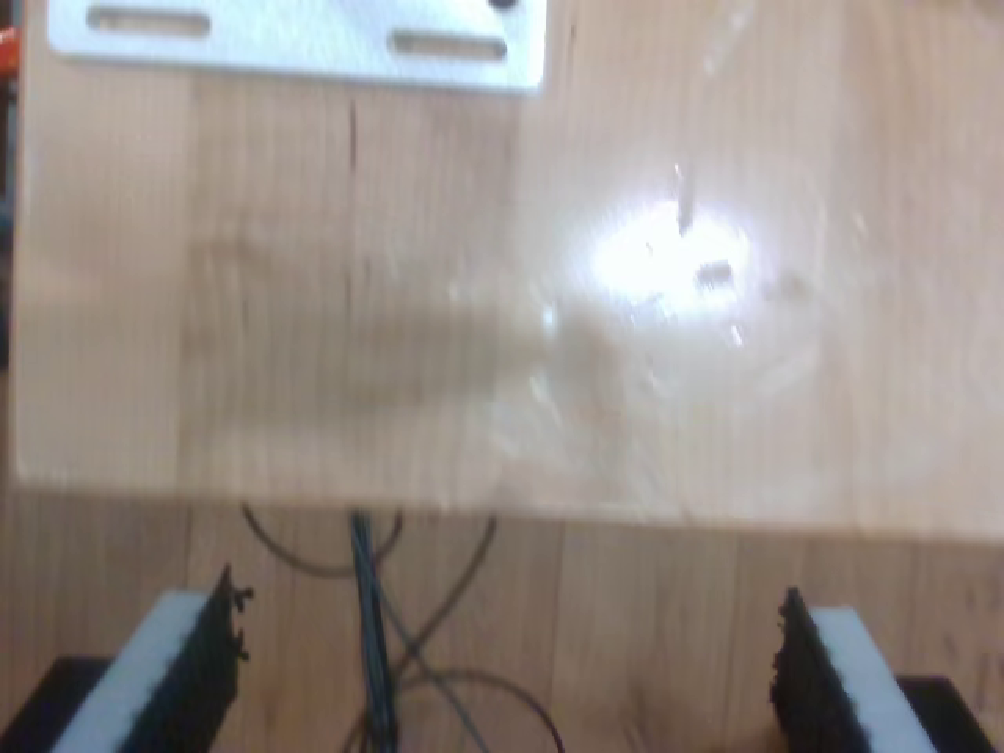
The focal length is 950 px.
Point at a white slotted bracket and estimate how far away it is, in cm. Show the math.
Pixel: (298, 40)
Edges: (50, 47), (545, 47)
Size in the image = 545 − 50 = 495 px
Real size ≈ 13.4 cm
Distance = focal length × real size / size in the image = 950 × 13.4 / 495 = 25.7 cm
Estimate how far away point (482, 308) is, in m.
0.28
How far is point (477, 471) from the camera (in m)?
0.28
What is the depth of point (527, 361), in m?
0.28
